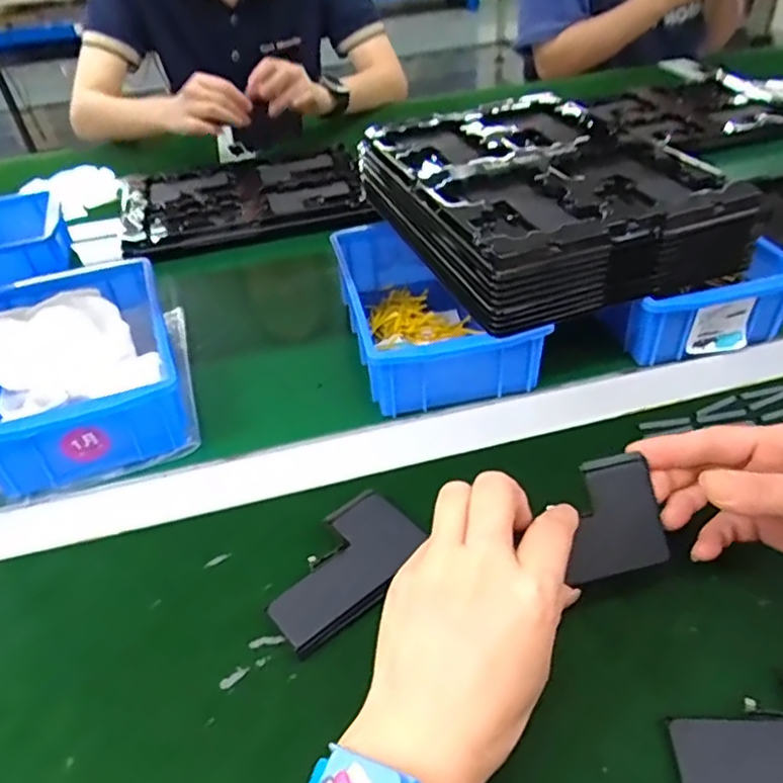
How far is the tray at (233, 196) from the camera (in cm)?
77.9
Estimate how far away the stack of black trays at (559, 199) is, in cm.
53.7
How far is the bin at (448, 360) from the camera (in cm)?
52.1
